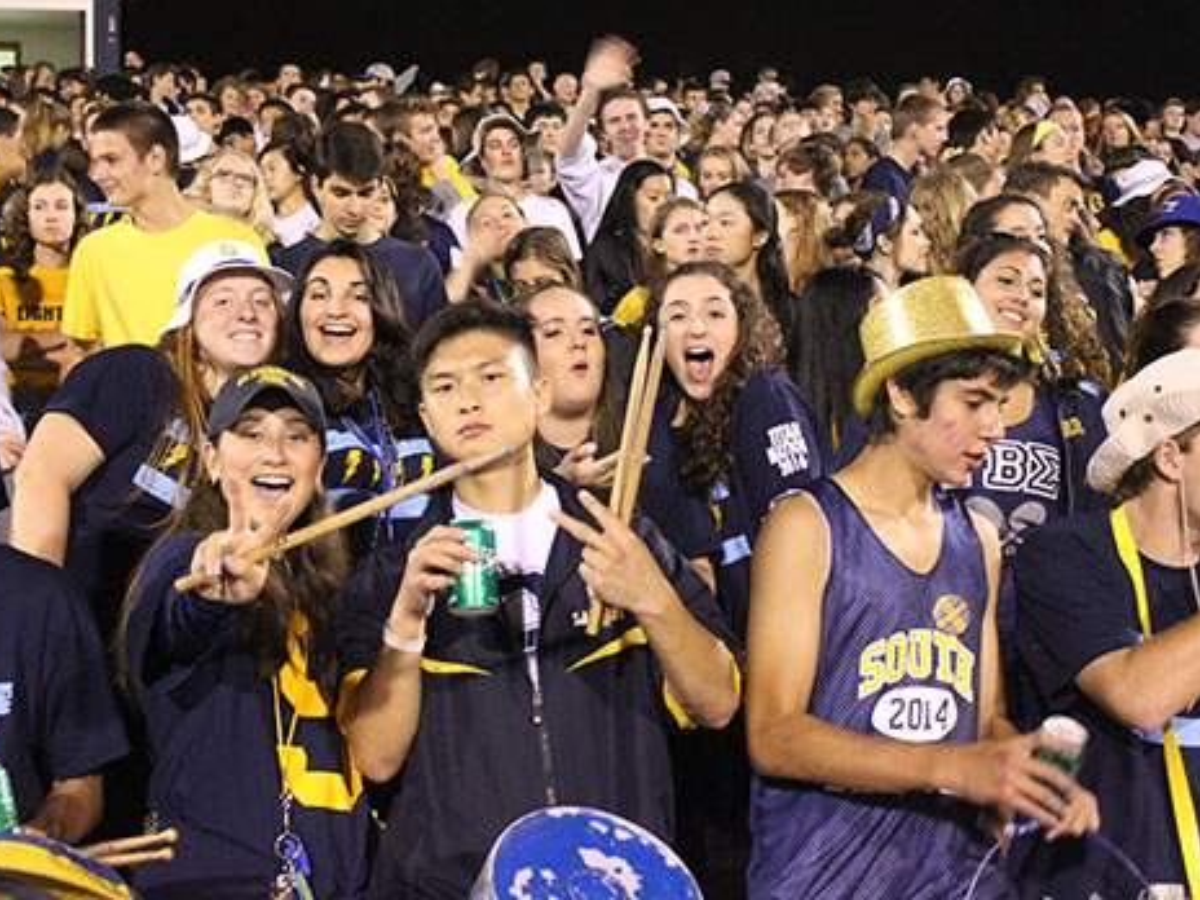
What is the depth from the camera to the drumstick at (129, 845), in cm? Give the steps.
Edges: (80, 853), (178, 832)
Physical size across the line of sight ≈ 15.6 cm
Size in pixels = sqrt((178 - 80)^2 + (853 - 832)^2) = 100 px
Focal length ≈ 1610 px
Depth = focal length * physical size / size in pixels = 1610 * 15.6 / 100 = 251.2 cm
